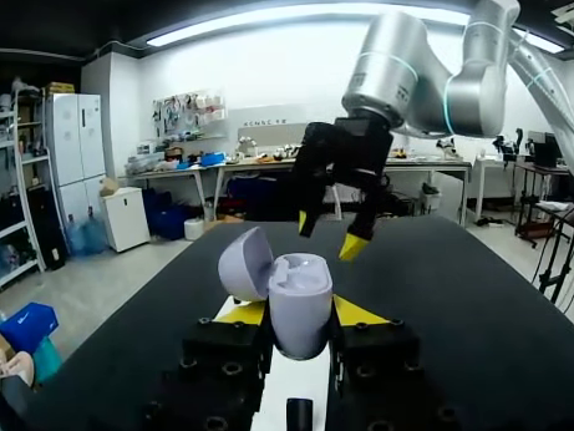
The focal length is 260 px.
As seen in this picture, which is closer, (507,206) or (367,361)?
(367,361)

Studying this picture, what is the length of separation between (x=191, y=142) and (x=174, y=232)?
1308 millimetres

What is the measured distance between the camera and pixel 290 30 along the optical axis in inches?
106.69

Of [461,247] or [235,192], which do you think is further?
[235,192]

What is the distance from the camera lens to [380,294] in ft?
1.234

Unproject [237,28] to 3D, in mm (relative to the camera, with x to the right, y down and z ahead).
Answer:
(-708, -2455, 2792)

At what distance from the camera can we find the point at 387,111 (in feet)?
0.998

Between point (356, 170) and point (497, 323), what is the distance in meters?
0.295

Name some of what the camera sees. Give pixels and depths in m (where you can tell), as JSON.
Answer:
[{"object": "case", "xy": [298, 303], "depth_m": 0.091}, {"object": "lid", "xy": [244, 263]}]

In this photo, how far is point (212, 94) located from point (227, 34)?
34.52 inches

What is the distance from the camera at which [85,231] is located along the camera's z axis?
91.05 inches

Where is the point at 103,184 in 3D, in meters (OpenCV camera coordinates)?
(-1.944, -0.285, 2.280)

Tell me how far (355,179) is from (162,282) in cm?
38.9

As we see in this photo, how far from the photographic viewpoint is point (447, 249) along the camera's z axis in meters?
0.479

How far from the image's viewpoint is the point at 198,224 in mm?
2660

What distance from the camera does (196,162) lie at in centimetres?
300.5

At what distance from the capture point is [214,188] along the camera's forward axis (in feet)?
10.498

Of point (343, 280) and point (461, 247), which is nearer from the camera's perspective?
point (343, 280)
